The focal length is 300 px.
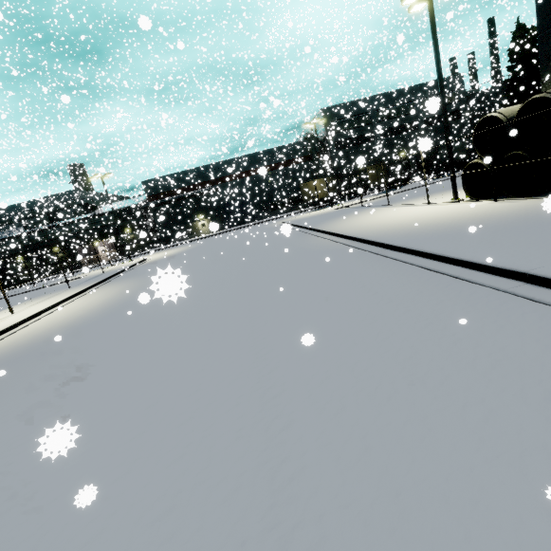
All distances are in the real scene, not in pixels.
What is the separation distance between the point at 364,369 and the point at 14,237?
61.7 m

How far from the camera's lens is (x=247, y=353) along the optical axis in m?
5.53

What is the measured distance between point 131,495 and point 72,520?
1.84 ft

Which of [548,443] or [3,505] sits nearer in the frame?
[548,443]

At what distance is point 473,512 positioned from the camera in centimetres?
226

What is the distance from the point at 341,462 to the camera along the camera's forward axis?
2916 mm

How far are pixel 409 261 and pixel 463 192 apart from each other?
1436cm

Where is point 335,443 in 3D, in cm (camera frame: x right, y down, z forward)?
(60, 169, 314)

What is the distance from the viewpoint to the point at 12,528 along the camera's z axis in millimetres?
3063

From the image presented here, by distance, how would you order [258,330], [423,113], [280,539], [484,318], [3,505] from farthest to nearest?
[423,113] → [258,330] → [484,318] → [3,505] → [280,539]

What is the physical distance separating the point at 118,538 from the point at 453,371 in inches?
152

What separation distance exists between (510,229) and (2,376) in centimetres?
1367

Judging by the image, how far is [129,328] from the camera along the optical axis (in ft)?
29.5

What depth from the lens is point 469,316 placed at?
4871 mm

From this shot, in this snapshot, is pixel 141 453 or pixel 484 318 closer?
pixel 141 453

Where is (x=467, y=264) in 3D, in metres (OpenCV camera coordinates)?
(4.12, -0.26, 6.65)

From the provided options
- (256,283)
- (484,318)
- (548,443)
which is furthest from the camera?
(256,283)

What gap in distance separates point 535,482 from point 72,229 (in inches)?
2312

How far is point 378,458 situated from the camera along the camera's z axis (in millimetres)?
2856

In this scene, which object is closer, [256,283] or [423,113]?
[256,283]

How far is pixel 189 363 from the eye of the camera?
18.7 feet

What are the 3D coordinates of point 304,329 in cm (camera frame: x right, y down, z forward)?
(56, 103, 588)

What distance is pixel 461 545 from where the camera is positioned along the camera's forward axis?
2094 millimetres
